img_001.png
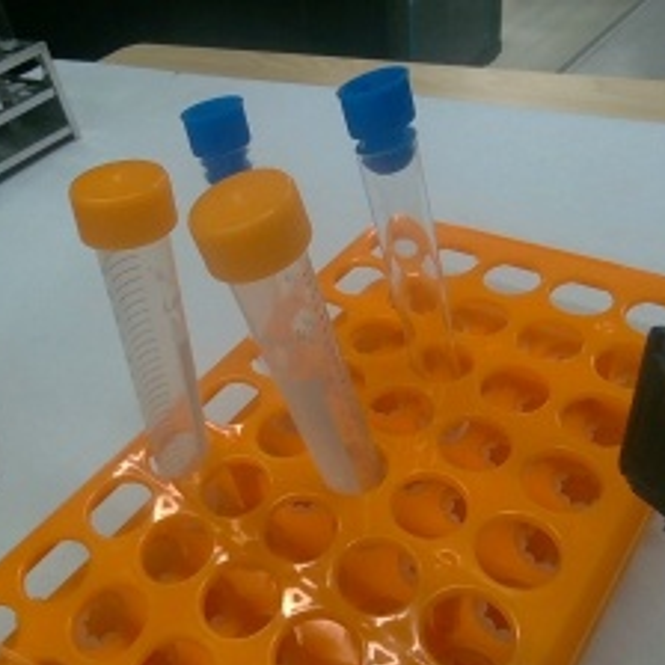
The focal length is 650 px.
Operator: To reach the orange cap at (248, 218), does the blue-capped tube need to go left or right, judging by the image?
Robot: left
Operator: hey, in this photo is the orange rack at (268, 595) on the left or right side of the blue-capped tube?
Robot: left
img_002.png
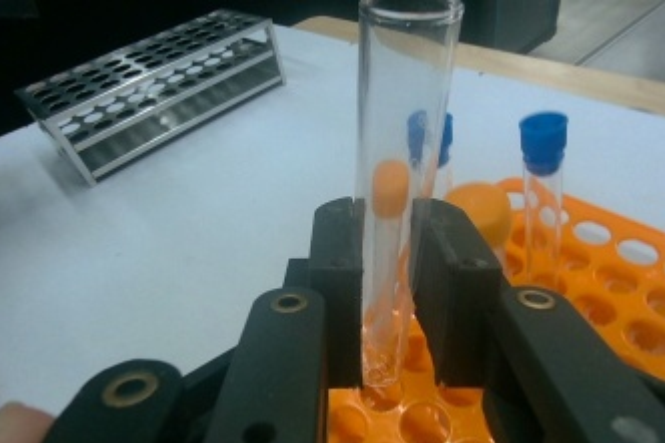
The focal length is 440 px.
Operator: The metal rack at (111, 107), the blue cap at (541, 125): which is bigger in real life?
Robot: the metal rack
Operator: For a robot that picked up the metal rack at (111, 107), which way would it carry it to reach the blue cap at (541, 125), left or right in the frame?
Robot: right
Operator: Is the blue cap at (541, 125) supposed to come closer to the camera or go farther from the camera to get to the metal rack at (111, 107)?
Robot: farther
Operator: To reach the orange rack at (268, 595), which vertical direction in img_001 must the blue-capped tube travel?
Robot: down
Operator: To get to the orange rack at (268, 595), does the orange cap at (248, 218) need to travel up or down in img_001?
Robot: down
